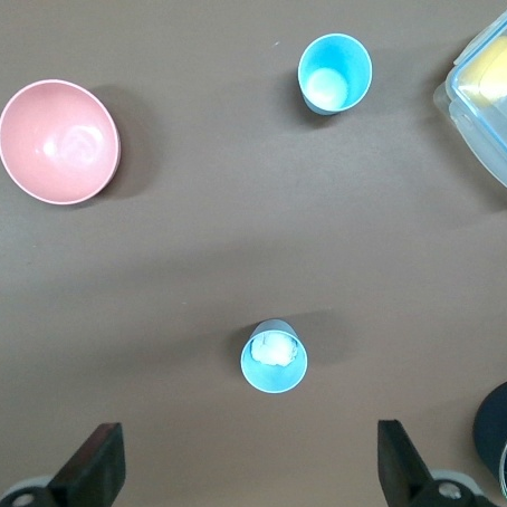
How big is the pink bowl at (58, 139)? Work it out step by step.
Actual size ≈ 13.7 cm
Opposite edges: (17, 183), (99, 101)
Size in pixels = √((99 − 17)² + (183 − 101)²) = 116 px
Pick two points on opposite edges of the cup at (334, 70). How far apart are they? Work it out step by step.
Actual size ≈ 8.3 cm
Opposite edges: (323, 36), (347, 108)
Size in pixels = √((347 − 323)² + (108 − 36)²) = 76 px
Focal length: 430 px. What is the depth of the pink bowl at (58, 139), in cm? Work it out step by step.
Depth = focal length × actual size ÷ size in pixels = 430 × 13.7 ÷ 116 = 50.8 cm
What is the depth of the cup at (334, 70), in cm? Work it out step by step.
Depth = focal length × actual size ÷ size in pixels = 430 × 8.3 ÷ 76 = 47.0 cm
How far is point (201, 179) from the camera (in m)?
0.541
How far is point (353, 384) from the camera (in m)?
0.587
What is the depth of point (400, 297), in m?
0.567
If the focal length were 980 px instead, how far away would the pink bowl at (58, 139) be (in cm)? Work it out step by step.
Depth = focal length × actual size ÷ size in pixels = 980 × 13.7 ÷ 116 = 115.7 cm
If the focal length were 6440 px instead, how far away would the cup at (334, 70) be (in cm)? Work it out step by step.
Depth = focal length × actual size ÷ size in pixels = 6440 × 8.3 ÷ 76 = 703.3 cm
